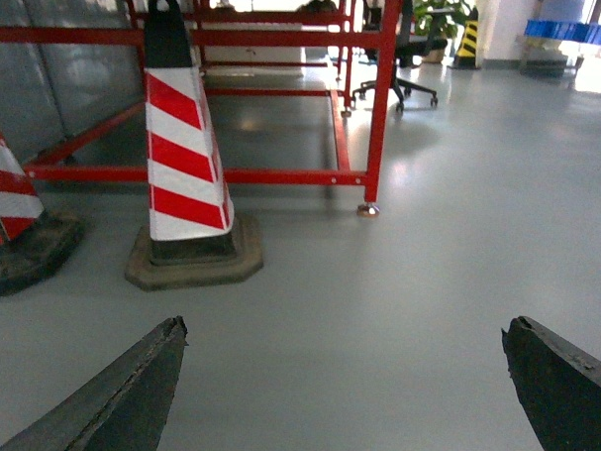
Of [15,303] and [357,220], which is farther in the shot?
[357,220]

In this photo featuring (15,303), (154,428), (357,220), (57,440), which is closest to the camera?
(57,440)

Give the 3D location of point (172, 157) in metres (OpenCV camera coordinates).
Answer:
(-0.312, -0.167, 0.977)

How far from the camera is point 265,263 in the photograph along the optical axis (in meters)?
1.14

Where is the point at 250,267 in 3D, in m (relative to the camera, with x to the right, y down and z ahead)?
(-0.136, 0.114, 1.082)

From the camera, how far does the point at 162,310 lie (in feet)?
3.16

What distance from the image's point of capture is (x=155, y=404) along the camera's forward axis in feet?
0.28

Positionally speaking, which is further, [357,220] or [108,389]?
[357,220]

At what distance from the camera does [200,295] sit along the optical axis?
1011mm

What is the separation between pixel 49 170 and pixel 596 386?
160.1cm

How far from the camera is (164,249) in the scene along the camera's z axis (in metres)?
1.06

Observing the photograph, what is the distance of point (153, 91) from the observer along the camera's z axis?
917 millimetres

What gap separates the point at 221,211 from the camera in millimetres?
1053

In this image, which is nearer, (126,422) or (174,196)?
(126,422)

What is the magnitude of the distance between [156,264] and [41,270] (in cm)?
29.6

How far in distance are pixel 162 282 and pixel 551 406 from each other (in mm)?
1034

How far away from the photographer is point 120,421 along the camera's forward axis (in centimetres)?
7.4

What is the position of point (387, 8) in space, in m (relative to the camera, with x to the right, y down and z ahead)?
(0.232, -0.578, 1.066)

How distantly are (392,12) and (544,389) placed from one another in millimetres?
1173

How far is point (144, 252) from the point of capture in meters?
1.13

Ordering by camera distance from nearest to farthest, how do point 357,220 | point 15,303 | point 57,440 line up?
point 57,440 < point 15,303 < point 357,220

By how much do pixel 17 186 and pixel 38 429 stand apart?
1.25 m

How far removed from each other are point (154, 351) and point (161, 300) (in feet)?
3.21
